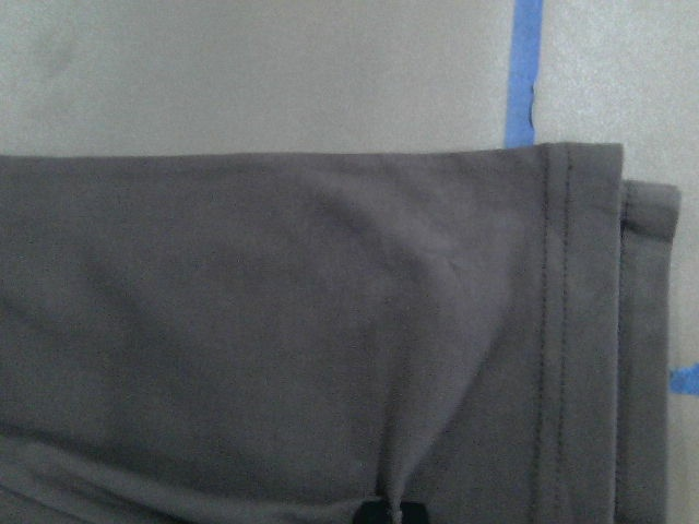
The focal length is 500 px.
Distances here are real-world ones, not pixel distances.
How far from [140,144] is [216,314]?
74 millimetres

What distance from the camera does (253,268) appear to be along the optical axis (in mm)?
178

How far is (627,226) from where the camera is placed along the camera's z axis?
16.9cm

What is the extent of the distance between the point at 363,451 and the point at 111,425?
0.086 m

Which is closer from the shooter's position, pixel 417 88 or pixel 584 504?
pixel 584 504

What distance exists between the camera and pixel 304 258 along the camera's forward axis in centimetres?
17.7

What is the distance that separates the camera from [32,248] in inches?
7.32

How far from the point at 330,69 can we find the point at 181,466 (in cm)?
15.2

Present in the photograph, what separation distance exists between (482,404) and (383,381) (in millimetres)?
32

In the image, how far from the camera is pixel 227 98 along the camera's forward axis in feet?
0.634

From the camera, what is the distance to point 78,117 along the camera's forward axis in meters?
0.198

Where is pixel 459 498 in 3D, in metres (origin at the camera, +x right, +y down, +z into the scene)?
(0.034, 0.075, 0.158)

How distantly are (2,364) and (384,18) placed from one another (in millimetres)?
189

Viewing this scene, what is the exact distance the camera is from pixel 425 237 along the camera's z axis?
173 mm

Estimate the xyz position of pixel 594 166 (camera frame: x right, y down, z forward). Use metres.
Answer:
(0.083, -0.032, 0.172)

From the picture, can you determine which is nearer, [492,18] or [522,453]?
[522,453]

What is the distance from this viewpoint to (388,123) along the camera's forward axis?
0.185 metres

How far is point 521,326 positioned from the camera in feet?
0.545

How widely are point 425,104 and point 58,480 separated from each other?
0.600 ft

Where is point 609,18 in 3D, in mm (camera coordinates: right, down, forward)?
(96, -90, 186)
